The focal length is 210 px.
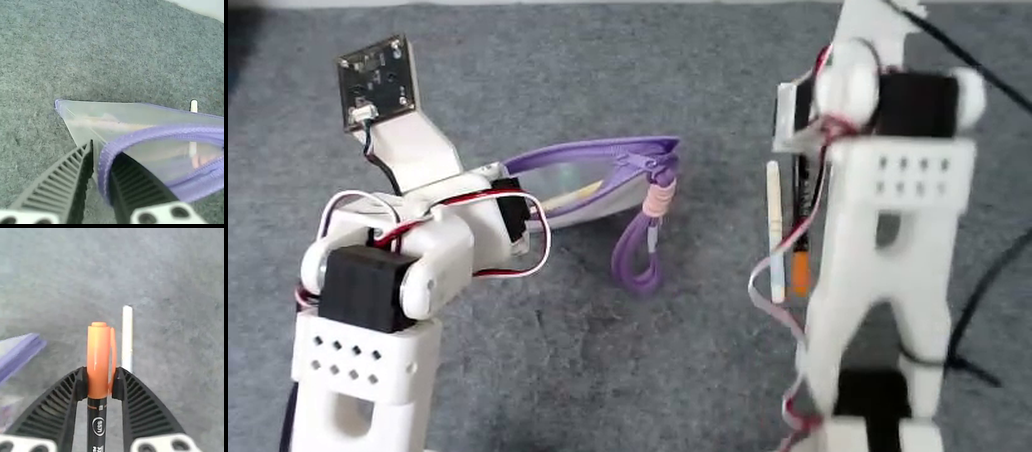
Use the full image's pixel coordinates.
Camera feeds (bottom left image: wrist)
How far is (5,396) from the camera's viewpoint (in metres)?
0.31

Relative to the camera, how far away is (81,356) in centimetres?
31.5

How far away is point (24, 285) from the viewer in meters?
0.33

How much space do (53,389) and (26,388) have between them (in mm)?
232

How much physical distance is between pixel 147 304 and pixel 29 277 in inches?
7.46

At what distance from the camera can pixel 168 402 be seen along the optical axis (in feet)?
0.99

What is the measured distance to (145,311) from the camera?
1.057ft

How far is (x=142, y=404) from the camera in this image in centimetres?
9.6

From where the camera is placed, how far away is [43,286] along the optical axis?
332mm

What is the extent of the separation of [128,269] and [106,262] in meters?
0.04

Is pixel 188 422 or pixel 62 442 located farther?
pixel 188 422

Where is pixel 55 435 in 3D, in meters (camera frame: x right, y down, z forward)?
(-0.021, 0.036, 0.079)

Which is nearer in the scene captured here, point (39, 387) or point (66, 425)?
point (66, 425)

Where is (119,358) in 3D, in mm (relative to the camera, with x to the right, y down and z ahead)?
(11, 27, 313)

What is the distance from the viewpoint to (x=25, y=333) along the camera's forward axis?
0.32 metres

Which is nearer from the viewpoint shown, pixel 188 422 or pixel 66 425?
pixel 66 425

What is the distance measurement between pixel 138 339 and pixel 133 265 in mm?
118

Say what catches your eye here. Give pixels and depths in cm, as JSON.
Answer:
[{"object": "orange-capped marker", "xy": [97, 358], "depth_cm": 12.0}]
